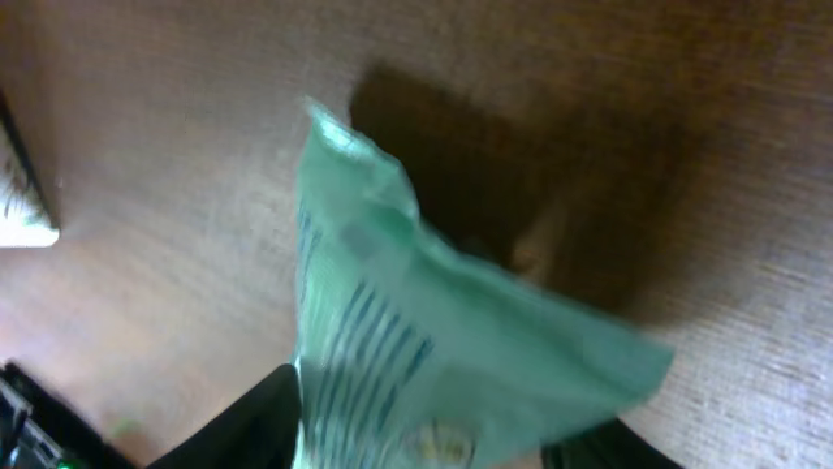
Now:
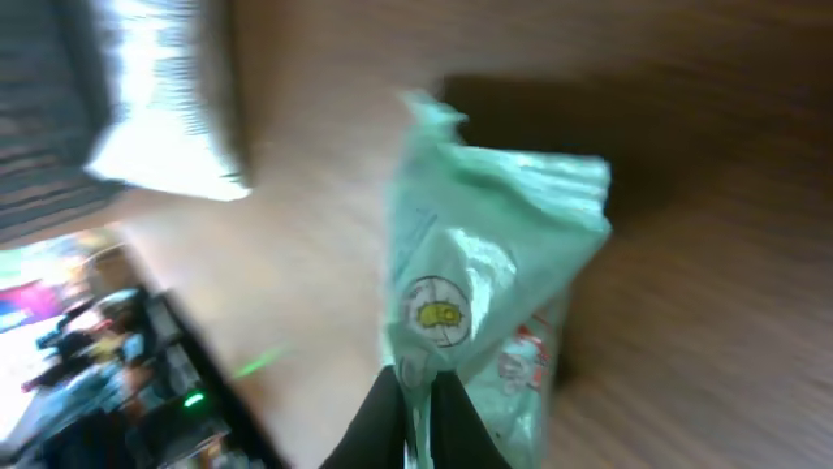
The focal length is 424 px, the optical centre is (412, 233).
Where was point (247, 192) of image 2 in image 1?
[58, 234]
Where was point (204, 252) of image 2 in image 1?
[38, 310]
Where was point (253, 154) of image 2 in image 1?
[49, 195]
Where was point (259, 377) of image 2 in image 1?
[133, 428]
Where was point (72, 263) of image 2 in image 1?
out of view
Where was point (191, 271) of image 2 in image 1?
[31, 335]
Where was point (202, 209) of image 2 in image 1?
[20, 263]
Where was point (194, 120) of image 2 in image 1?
out of view
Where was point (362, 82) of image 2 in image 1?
[123, 109]
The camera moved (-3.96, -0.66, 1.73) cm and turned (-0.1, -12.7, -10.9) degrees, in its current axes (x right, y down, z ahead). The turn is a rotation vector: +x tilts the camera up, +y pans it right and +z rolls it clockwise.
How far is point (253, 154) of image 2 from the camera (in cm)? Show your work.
In image 1: (49, 195)
Lens distortion: small
Corrected for the turn = (49, 195) rotated by (0.1, 12.7, 10.9) degrees = (198, 149)
Parallax in x = 198 - 253 = -55 px
Pixels from centre = 198 - 412 = -214 px
Depth = (focal length * move right - pixels from centre * move ahead) / parallax = (424 * (-3.96) - (-214) * 1.73) / (-55) = (-1679.04 - (-370.22)) / (-55) = -1308.82 / (-55) = 23.8 cm
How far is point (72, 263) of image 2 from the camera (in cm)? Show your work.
In image 1: out of view, so can't triangulate
Depth ≈ 210.0 cm
